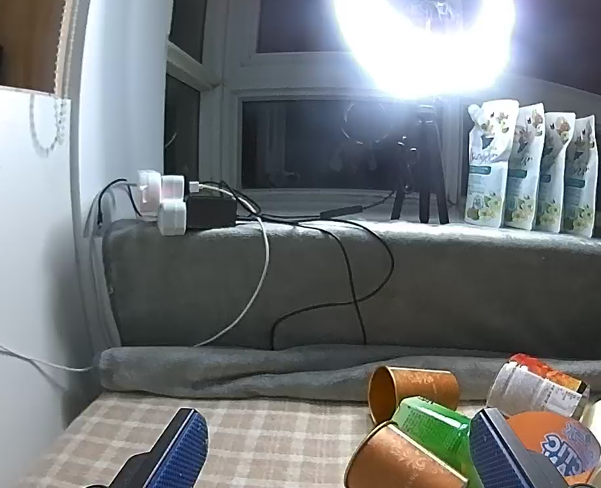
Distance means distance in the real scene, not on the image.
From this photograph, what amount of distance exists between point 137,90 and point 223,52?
22.59 inches

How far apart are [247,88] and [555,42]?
1.017 m

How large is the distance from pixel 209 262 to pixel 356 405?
0.241 m

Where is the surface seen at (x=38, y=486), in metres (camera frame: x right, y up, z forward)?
(-0.254, -0.209, 0.270)

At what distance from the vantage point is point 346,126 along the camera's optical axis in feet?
3.954

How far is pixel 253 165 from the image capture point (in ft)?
4.102

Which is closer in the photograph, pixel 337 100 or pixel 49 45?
pixel 49 45

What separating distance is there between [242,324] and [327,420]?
0.525 feet

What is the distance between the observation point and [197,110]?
1125 millimetres

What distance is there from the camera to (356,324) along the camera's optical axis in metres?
0.477

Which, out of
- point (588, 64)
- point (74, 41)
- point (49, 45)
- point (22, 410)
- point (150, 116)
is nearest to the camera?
point (22, 410)

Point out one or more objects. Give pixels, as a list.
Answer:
- ring light (423, 8)

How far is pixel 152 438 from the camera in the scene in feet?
1.198

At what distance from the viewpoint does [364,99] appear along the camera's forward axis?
3.829ft

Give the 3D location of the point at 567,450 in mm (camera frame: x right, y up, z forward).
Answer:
(146, -109, 166)

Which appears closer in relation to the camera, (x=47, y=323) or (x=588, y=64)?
(x=47, y=323)

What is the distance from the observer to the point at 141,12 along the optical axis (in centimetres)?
59.9

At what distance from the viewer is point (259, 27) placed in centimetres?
112.2
